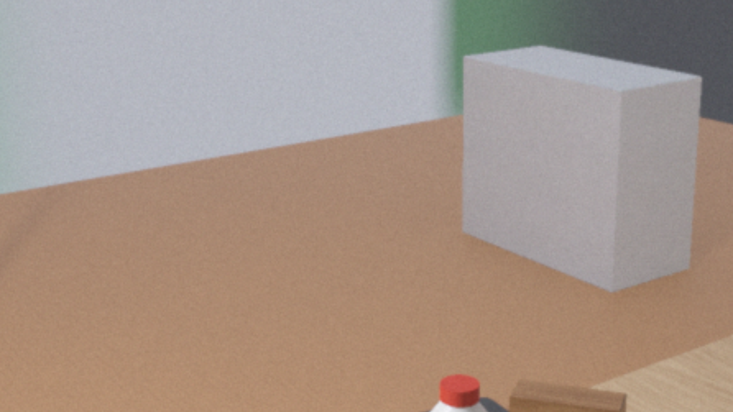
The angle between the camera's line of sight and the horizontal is 17 degrees.
